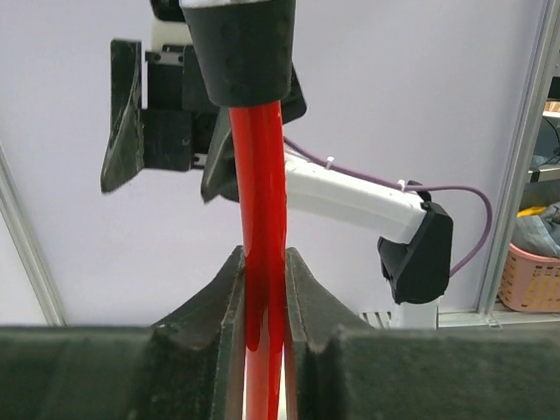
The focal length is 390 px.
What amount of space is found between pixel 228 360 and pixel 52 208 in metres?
0.853

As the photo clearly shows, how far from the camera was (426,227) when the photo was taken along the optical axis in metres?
0.429

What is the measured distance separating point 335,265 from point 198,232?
316 millimetres

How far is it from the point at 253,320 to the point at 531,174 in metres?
0.965

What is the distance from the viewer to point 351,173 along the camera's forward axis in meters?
0.445

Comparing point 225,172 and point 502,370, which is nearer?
point 502,370

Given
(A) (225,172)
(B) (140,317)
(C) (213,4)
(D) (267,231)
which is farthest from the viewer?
(B) (140,317)

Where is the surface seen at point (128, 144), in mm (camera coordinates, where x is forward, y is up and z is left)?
(274, 47, 109)

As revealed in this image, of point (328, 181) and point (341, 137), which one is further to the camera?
point (341, 137)

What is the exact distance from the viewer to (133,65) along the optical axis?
277mm

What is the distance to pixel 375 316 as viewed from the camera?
939 mm

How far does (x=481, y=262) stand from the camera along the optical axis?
88.0 centimetres

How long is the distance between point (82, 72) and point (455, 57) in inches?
25.98

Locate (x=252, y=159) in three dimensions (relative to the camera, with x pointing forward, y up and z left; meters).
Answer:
(0.098, 0.013, 0.007)

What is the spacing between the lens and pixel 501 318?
35.40 inches

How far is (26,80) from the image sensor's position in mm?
672

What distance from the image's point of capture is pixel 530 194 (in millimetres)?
929

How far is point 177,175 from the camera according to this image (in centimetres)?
76.8

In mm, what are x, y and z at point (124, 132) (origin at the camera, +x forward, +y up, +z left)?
(263, 53, 107)

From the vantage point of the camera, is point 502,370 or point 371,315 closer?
point 502,370

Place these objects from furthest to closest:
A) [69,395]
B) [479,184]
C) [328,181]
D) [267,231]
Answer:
[479,184], [328,181], [267,231], [69,395]

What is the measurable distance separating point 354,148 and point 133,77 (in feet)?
1.737

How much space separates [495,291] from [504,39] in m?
0.547
